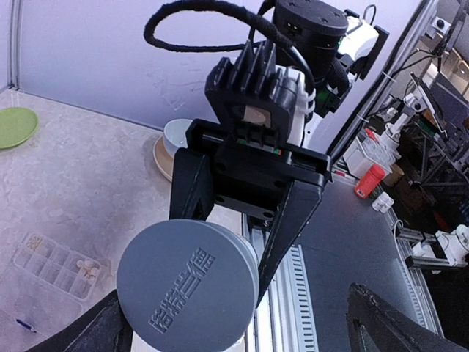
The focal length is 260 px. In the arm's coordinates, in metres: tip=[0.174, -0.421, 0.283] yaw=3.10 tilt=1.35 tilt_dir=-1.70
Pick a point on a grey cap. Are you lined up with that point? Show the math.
Grey cap: at (187, 276)
Going straight down, the gripper lands at: (238, 304)
Offset right in the image ≈ -0.024 m
Offset up in the image ≈ 0.001 m
Image right, in the arm's axes = (cos(yaw), sin(yaw)) = (cos(3.10), sin(3.10)) = (-0.999, 0.042)
Image up, in the arm's axes = (-sin(yaw), cos(yaw)) = (-0.042, -0.999)
Move = offset right · image right + offset up · image up = -0.024 · (-0.999, 0.042) + 0.001 · (-0.042, -0.999) = (0.024, -0.002) m
Goal = tip + move = (0.174, -0.421) + (0.024, -0.002) = (0.198, -0.423) m
Length of the move = √(0.024² + (-0.002)²) = 0.024 m
Lined up (within 0.02 m)? 0.024 ≥ 0.02, so no
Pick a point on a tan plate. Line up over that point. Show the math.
Tan plate: at (163, 160)
Going straight down, the gripper lands at: (238, 304)
Offset right in the image ≈ -0.061 m
Offset up in the image ≈ 0.375 m
Image right, in the arm's axes = (cos(yaw), sin(yaw)) = (cos(3.10), sin(3.10)) = (-0.999, 0.042)
Image up, in the arm's axes = (-sin(yaw), cos(yaw)) = (-0.042, -0.999)
Move = offset right · image right + offset up · image up = -0.061 · (-0.999, 0.042) + 0.375 · (-0.042, -0.999) = (0.045, -0.377) m
Goal = tip + move = (0.174, -0.421) + (0.045, -0.377) = (0.219, -0.798) m
Length of the move = √(0.045² + (-0.377)²) = 0.380 m
Lined up before the move (within 0.02 m)? 0.380 ≥ 0.02, so no
